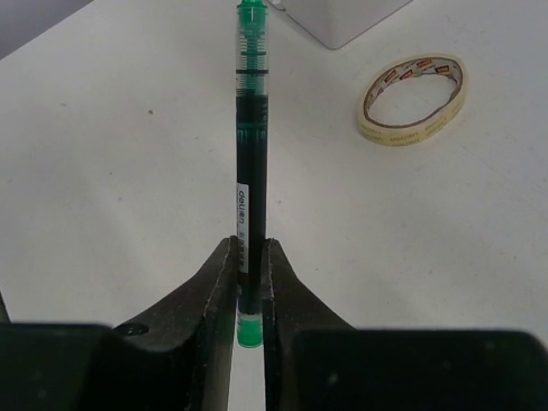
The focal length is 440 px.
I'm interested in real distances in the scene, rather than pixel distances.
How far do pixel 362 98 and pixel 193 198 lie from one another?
174mm

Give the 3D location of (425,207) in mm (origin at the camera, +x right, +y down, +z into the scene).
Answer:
(118, 1, 344)

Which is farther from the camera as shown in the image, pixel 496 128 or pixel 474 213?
pixel 496 128

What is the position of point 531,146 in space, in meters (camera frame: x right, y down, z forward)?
(0.205, -0.047, 0.349)

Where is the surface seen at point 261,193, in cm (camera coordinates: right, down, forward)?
(-0.4, -0.4, 13.2)

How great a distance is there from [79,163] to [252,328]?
37.2 centimetres

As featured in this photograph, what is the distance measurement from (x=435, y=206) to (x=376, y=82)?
128mm

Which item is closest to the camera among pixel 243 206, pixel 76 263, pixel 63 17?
pixel 243 206

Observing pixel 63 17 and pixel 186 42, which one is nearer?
pixel 186 42

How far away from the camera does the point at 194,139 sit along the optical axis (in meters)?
0.43

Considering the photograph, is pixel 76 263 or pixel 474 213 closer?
pixel 474 213

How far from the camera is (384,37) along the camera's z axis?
441 mm

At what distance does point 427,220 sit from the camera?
0.34 m

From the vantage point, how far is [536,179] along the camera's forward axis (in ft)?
1.10

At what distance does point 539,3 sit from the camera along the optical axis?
41.8 cm

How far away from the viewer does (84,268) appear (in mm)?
385

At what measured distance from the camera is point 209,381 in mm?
84

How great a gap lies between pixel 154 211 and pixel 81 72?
24.1 centimetres

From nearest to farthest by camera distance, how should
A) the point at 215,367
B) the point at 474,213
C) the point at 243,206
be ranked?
the point at 215,367 → the point at 243,206 → the point at 474,213

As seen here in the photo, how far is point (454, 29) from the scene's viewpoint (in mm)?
425

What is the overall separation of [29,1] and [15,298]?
429mm

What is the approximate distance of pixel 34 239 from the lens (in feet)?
1.35

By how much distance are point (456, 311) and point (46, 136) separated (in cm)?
44.3
